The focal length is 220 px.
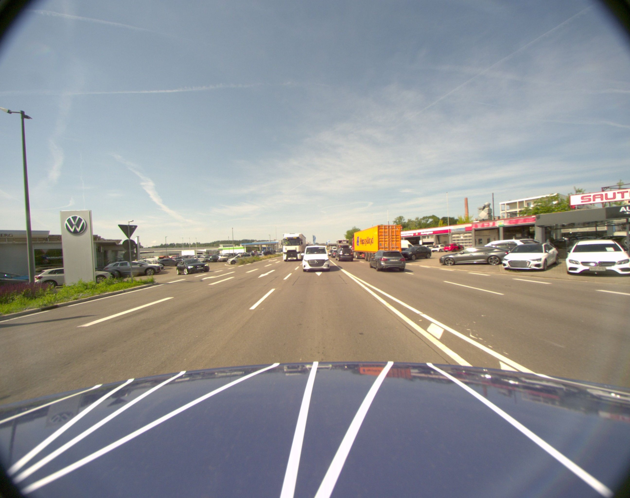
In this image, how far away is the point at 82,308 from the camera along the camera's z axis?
7808 millimetres

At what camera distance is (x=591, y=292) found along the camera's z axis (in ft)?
26.1

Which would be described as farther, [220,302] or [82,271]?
[82,271]

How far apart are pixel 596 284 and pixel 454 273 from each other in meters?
5.87

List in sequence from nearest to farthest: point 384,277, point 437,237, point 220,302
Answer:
point 220,302 → point 384,277 → point 437,237

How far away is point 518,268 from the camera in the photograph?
12650 millimetres

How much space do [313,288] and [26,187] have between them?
13.3 m

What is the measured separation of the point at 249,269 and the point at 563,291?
19691 millimetres

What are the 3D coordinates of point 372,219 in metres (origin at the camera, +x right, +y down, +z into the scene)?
(17.88, -10.10, 70.49)

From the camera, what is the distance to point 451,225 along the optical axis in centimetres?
5179

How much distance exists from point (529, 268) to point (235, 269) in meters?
21.8

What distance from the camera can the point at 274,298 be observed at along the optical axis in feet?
25.4

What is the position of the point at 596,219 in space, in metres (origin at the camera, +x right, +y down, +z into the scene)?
(17.04, -1.94, 13.45)

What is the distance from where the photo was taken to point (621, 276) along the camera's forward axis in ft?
30.6

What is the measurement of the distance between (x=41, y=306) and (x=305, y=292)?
28.8 ft

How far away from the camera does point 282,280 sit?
12246 mm

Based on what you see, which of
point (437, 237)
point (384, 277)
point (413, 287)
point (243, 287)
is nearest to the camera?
point (413, 287)

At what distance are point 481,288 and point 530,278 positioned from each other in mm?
4731

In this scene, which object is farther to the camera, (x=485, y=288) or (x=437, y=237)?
(x=437, y=237)

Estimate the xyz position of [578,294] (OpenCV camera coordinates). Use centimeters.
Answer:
(907, 148, 764)

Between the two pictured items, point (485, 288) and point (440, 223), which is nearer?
point (485, 288)

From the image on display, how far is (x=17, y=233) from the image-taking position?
1756cm

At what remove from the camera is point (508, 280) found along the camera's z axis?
1126 cm
